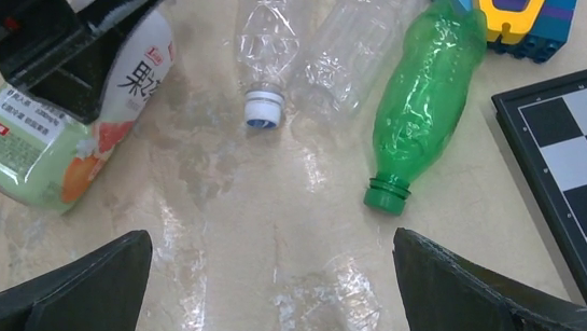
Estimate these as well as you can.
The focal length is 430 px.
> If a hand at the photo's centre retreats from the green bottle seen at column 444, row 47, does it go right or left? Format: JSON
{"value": "left"}
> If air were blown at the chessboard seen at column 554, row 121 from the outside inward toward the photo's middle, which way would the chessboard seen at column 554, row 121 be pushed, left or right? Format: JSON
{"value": "left"}
